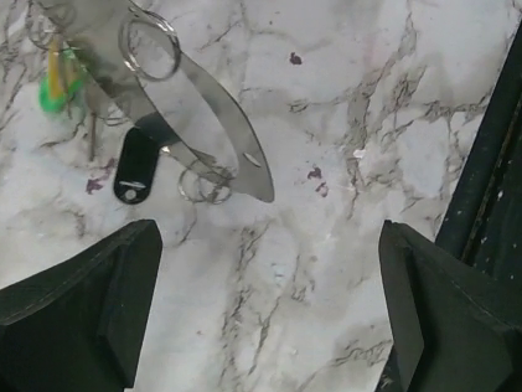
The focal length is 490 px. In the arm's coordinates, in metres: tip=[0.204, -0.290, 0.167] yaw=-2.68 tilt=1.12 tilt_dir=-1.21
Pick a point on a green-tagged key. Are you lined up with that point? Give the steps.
Green-tagged key: at (58, 81)
Spot straight below the gripper: (226, 261)
Offset right in the image ≈ -0.104 m
Offset up in the image ≈ 0.104 m
Image right, in the arm's axes = (cos(yaw), sin(yaw)) = (cos(-2.68), sin(-2.68)) = (-0.895, -0.445)
Image up, in the arm's axes = (-sin(yaw), cos(yaw)) = (0.445, -0.895)
Move = offset right × image right + offset up × image up = -0.104 × (-0.895, -0.445) + 0.104 × (0.445, -0.895) = (0.139, -0.047) m
Target = tip + move = (0.204, -0.290) + (0.139, -0.047) = (0.343, -0.337) m
Length of the move = √(0.139² + (-0.047)²) = 0.147 m
Lined up (within 0.02 m)? 0.147 ≥ 0.02, so no
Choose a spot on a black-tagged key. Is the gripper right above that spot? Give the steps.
Black-tagged key: at (134, 175)
Spot straight below the gripper: (226, 261)
Offset right in the image ≈ -0.057 m
Offset up in the image ≈ 0.050 m
Image right, in the arm's axes = (cos(yaw), sin(yaw)) = (cos(-2.68), sin(-2.68)) = (-0.895, -0.445)
Image up, in the arm's axes = (-sin(yaw), cos(yaw)) = (0.445, -0.895)
Move = offset right × image right + offset up × image up = -0.057 × (-0.895, -0.445) + 0.050 × (0.445, -0.895) = (0.073, -0.019) m
Target = tip + move = (0.204, -0.290) + (0.073, -0.019) = (0.277, -0.309) m
Length of the move = √(0.073² + (-0.019)²) = 0.075 m
Lined up (within 0.02 m)? 0.075 ≥ 0.02, so no
